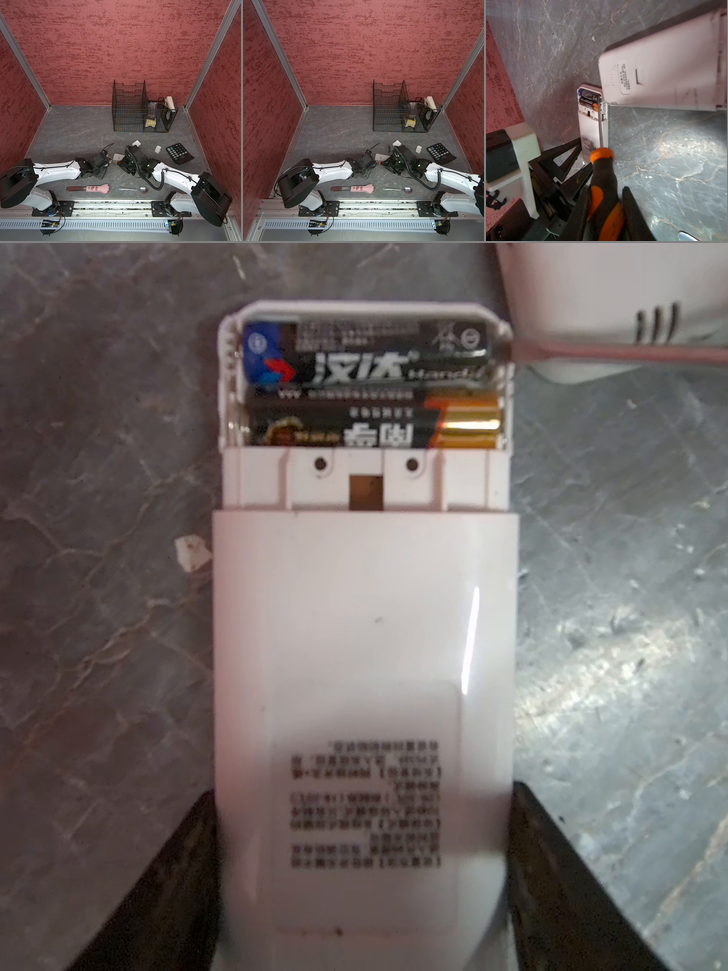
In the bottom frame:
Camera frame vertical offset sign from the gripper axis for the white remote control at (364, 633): Up.
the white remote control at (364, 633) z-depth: 8.1 centimeters.
